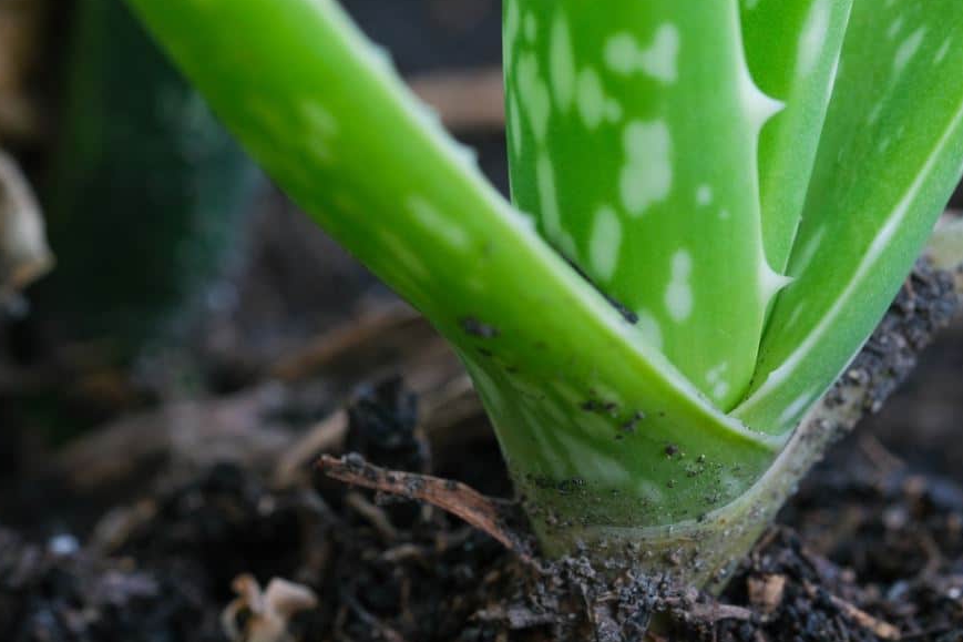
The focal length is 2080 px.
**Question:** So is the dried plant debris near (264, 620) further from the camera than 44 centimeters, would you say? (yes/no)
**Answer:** no

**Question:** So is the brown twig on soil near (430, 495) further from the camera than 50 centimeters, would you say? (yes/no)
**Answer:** no

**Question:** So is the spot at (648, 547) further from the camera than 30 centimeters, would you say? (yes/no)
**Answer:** no

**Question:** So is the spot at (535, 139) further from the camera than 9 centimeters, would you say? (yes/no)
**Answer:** yes

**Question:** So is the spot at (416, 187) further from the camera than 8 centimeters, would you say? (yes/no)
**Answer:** yes

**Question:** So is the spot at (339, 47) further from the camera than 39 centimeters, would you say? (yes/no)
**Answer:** no

